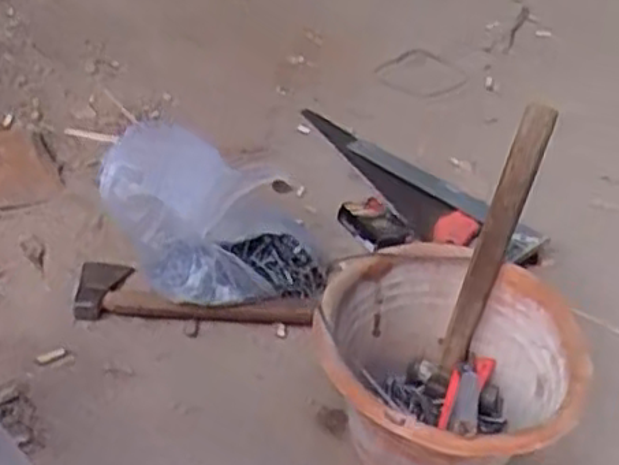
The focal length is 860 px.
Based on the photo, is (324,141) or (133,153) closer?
(133,153)

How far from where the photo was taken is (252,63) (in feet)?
4.91

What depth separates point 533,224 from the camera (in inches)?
44.87

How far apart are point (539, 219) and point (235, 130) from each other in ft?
1.65

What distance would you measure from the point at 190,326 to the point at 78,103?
19.88 inches

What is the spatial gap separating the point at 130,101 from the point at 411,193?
46.5 cm

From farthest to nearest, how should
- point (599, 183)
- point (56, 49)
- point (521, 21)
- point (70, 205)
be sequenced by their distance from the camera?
point (521, 21)
point (56, 49)
point (599, 183)
point (70, 205)

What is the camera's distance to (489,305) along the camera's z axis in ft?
2.79

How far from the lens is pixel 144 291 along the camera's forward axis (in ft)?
3.30

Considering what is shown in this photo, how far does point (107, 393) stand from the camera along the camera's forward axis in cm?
91.5

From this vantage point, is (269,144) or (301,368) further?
(269,144)

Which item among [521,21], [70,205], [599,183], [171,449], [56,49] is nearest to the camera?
[171,449]

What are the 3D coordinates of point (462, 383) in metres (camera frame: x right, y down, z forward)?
(0.161, 0.159, 0.897)

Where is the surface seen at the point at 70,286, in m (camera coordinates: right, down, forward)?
(-0.282, 0.064, 1.016)

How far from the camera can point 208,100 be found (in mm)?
1437

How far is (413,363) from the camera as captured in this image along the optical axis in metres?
0.93

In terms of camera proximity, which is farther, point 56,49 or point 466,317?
point 56,49

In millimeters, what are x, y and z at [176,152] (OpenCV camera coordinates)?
(-154, -93, 998)

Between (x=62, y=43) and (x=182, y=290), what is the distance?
26.17 inches

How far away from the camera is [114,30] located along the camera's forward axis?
155.8 centimetres

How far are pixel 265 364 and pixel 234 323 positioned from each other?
6.5 centimetres

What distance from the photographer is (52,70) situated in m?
1.39

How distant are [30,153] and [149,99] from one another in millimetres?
227
